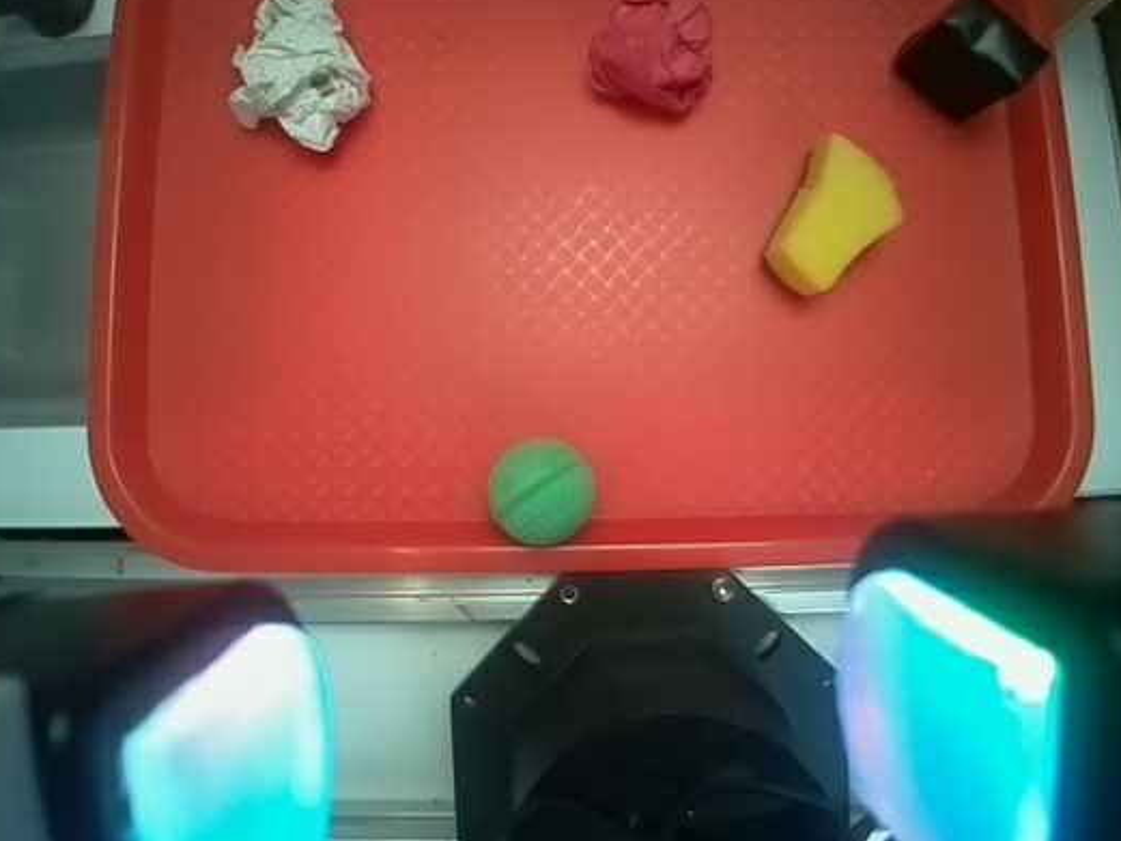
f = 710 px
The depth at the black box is 26.5 centimeters.
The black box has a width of 4.6 centimeters.
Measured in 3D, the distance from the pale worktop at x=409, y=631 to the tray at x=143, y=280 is 18.3 centimeters.
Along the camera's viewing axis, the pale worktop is 28.2 centimeters out.
